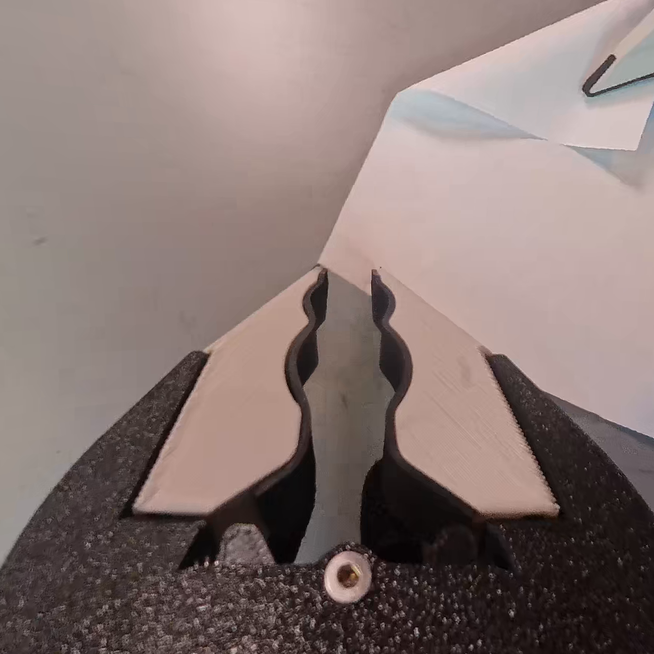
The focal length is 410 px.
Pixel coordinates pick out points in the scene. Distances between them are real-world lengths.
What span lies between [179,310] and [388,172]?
113 mm

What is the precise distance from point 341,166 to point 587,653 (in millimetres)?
183

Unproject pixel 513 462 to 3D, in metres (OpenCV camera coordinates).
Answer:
(0.033, 0.023, 0.070)

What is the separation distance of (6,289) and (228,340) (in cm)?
14.8

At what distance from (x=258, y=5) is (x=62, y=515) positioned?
23.3cm

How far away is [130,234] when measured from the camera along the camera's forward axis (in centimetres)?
19.1

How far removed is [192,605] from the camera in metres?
0.05

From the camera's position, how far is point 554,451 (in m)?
0.07

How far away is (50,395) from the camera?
18.4 centimetres

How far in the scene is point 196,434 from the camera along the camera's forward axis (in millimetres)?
79

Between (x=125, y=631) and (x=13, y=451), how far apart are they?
0.559 feet

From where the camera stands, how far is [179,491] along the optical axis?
0.07 metres

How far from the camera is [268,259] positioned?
0.18 metres

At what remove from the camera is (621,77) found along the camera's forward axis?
16.3 cm

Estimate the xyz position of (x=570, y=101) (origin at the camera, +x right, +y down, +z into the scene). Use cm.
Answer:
(11.6, -10.8, 18.2)

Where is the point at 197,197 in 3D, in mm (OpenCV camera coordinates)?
(-58, -60, 191)

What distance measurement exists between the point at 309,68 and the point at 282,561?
0.722ft

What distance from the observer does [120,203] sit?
0.635ft
